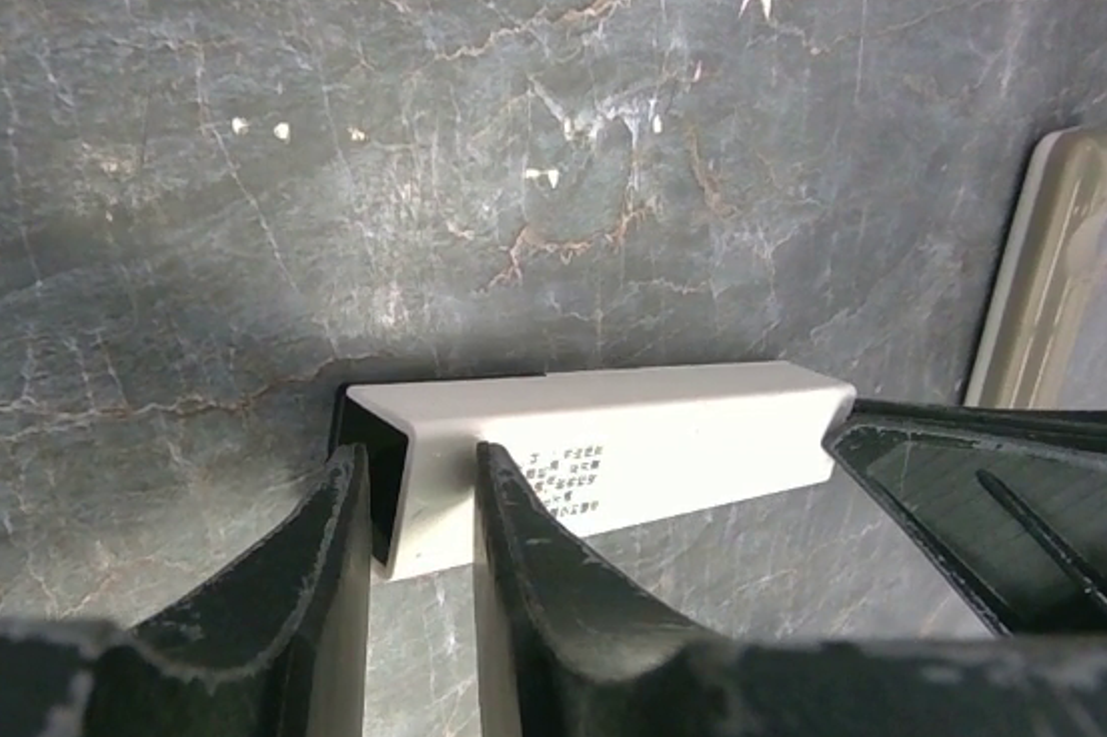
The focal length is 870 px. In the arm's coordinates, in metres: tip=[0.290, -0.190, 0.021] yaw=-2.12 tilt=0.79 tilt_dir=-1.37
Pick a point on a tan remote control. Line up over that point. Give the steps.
Tan remote control: pixel (1051, 255)
Going straight down, the gripper lands at: (362, 427)
Error right in the picture: about 0.285 m
Error up in the picture: about -0.010 m, after correcting for the viewing angle (in raw pixels, the point is above the landing spot)
Picture right, in the arm's axes = (cos(yaw), sin(yaw)) = (cos(-2.12), sin(-2.12)) = (-0.522, -0.853)
Picture up, in the arm's axes = (-sin(yaw), cos(yaw)) = (0.853, -0.522)
Move = error right * picture right + error up * picture up = 0.285 * (-0.522, -0.853) + (-0.010) * (0.853, -0.522) = (-0.157, -0.238) m
Target = tip + move = (0.290, -0.190) + (-0.157, -0.238) = (0.133, -0.428) m
Distance to move = sqrt((-0.157)^2 + (-0.238)^2) = 0.285 m
Lined up before moving (within 0.02 m)? 0.285 >= 0.02, so no
